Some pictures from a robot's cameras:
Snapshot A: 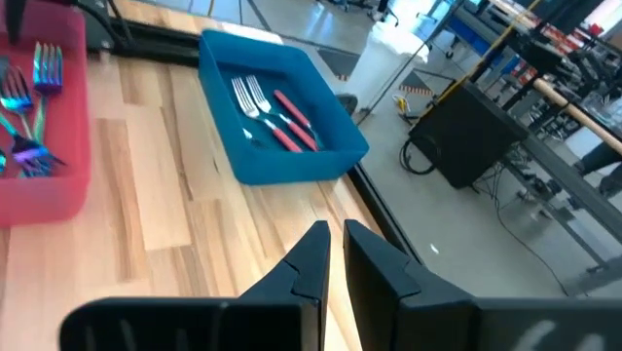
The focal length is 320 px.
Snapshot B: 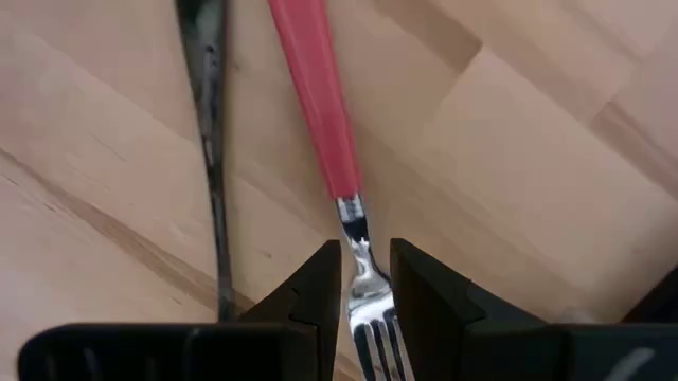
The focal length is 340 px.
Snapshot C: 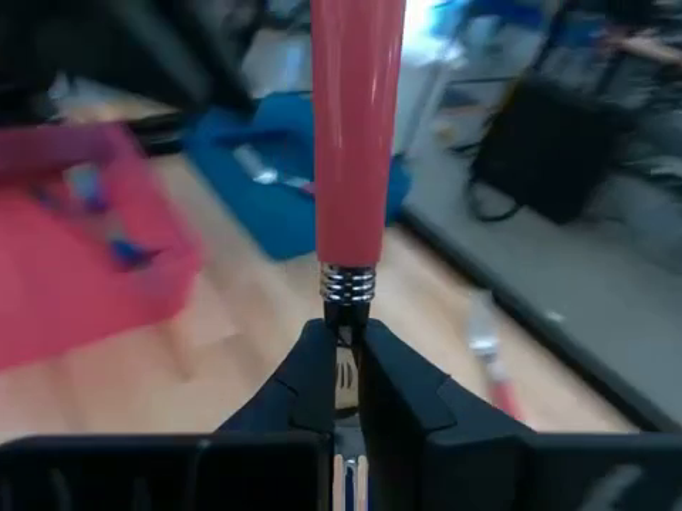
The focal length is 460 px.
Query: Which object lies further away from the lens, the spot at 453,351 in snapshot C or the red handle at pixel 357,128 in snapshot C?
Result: The spot at 453,351 in snapshot C
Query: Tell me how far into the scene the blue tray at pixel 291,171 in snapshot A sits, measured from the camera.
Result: 0.40 metres
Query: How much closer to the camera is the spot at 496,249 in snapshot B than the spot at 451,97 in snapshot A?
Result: 2.04 metres
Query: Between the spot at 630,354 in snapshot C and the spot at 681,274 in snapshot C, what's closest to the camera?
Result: The spot at 630,354 in snapshot C
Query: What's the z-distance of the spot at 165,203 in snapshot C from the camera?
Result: 0.40 metres
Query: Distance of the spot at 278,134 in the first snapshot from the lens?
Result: 0.46 metres
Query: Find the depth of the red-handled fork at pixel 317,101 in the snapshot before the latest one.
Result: 0.12 metres
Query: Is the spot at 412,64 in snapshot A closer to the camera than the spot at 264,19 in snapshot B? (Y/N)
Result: N
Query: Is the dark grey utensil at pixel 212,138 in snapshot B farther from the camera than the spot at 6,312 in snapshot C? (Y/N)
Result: N
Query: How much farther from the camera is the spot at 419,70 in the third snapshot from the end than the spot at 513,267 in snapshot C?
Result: 1.66 metres
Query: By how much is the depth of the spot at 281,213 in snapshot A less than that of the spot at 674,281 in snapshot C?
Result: 1.89 metres
